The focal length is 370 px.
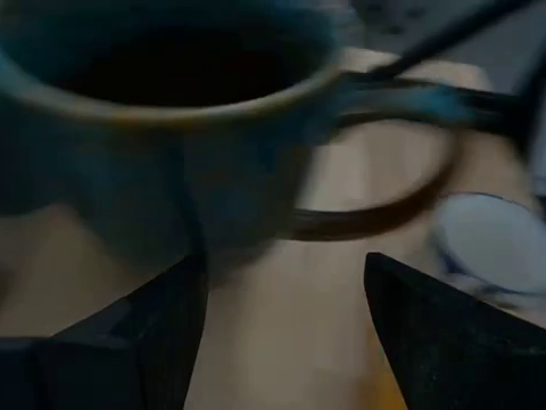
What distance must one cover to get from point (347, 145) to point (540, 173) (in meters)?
0.232

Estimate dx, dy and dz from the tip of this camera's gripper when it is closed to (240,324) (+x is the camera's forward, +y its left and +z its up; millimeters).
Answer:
(196, 33, -79)

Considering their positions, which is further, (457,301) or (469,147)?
(469,147)

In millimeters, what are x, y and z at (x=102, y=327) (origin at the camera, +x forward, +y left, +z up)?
(62, 29, -21)

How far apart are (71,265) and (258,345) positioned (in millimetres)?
182

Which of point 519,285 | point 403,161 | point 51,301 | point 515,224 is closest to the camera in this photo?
point 519,285

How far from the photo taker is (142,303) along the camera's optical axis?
7.1 cm

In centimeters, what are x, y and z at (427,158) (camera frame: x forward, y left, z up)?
(47.2, -19.4, 5.8)

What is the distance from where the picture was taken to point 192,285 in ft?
0.284

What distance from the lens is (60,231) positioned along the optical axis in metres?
0.343

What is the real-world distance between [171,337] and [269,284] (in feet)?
0.870

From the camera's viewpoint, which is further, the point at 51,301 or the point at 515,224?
the point at 51,301

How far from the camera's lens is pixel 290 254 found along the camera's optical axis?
0.357 m

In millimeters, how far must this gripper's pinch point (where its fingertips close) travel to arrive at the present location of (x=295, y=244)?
256

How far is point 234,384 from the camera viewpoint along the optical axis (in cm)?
27.4

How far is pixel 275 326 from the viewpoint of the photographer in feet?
1.008

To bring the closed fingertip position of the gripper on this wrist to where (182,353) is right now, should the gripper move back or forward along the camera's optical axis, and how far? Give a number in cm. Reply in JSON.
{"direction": "back", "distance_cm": 2.9}

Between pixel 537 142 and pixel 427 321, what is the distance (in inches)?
19.65

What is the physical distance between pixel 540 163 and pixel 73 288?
1.740ft

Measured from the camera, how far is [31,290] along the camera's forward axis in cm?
30.3

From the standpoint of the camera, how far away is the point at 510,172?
0.468 metres

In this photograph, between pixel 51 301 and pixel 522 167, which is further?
pixel 522 167

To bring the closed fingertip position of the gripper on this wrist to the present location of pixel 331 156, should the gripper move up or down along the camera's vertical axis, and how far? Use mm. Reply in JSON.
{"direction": "up", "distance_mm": 80}

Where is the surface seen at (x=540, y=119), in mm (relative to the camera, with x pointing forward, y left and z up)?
(472, -337, 108)

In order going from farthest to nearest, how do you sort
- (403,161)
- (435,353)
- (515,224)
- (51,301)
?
(403,161) → (51,301) → (515,224) → (435,353)

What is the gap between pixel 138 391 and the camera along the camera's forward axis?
0.058 metres
